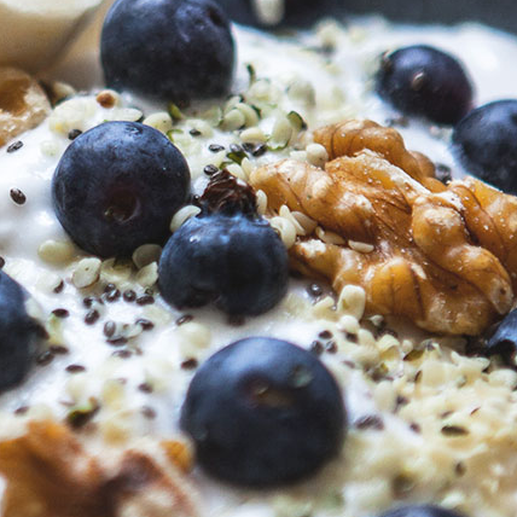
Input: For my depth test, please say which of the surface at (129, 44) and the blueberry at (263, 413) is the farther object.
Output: The surface at (129, 44).
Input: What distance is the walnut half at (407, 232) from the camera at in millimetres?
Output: About 210 mm.
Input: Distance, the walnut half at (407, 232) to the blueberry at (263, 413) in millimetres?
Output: About 31 mm.
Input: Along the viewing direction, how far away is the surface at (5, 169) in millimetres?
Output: About 216 mm.
